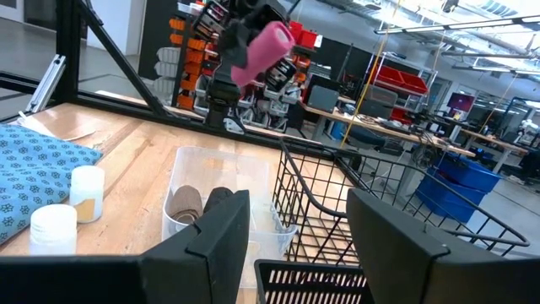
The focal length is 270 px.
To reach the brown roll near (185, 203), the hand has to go left.
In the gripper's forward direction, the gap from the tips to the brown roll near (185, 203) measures 196 mm.
